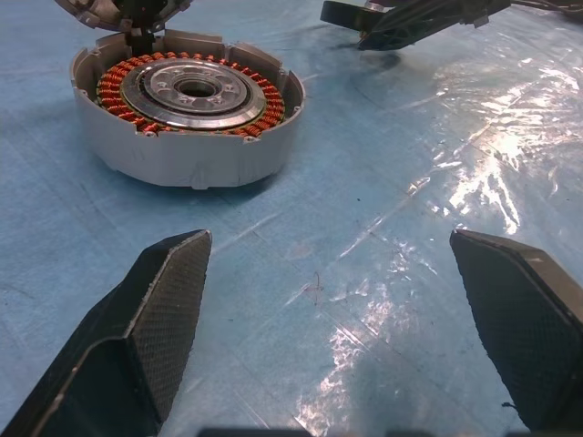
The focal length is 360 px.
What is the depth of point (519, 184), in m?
0.20
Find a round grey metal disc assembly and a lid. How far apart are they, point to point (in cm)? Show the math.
Round grey metal disc assembly: at (195, 95), depth: about 15.4 cm
Lid: at (122, 15), depth: about 14.8 cm
Difference in the image plane: about 4.3 cm
Depth difference = 15.4 - 14.8 = 0.6 cm
Distance = sqrt(difference in the image plane^2 + depth difference^2) = sqrt(4.3^2 + 0.6^2) = 4.3 cm
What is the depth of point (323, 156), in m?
0.18
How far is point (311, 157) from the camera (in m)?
0.18
